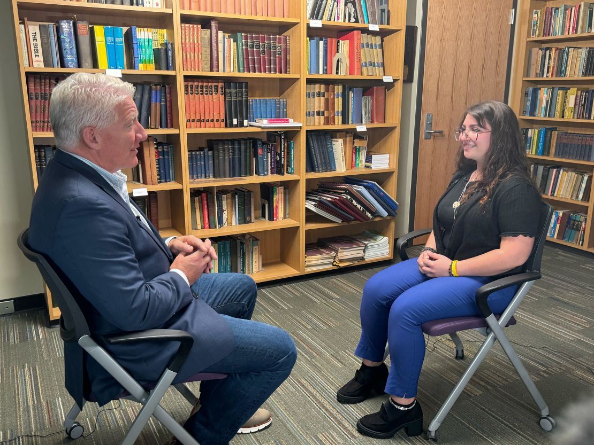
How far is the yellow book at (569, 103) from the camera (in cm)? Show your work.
Endpoints: (572, 87), (567, 118)
Actual span ≈ 26.2 cm
Span in pixels = √((572 − 567)² + (118 − 87)²) = 31 px
Focal length ≈ 500 px
Distance = focal length × actual span ÷ span in pixels = 500 × 26.2 ÷ 31 = 422.6 cm
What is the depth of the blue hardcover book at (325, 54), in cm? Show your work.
Endpoints: (325, 38), (325, 73)
Actual span ≈ 24.1 cm
Span in pixels = 73 − 38 = 35 px
Distance = focal length × actual span ÷ span in pixels = 500 × 24.1 ÷ 35 = 344.3 cm
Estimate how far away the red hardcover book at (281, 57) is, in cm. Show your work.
Endpoints: (282, 35), (282, 73)
Actual span ≈ 24.9 cm
Span in pixels = 73 − 35 = 38 px
Distance = focal length × actual span ÷ span in pixels = 500 × 24.9 ÷ 38 = 327.6 cm
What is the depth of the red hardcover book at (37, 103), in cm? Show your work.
Endpoints: (37, 75), (36, 131)
Actual span ≈ 29.3 cm
Span in pixels = √((37 − 36)² + (131 − 75)²) = 56 px
Distance = focal length × actual span ÷ span in pixels = 500 × 29.3 ÷ 56 = 261.6 cm
